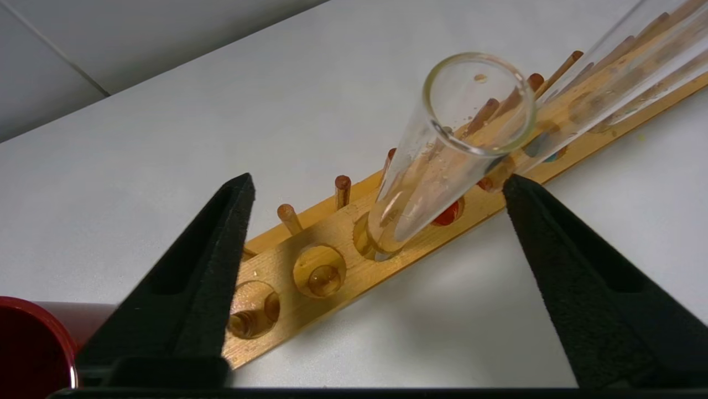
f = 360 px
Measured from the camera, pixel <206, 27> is twenty-seven centimetres away.
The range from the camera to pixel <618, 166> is twenty-six centimetres.
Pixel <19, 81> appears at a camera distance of twenty-three centimetres.
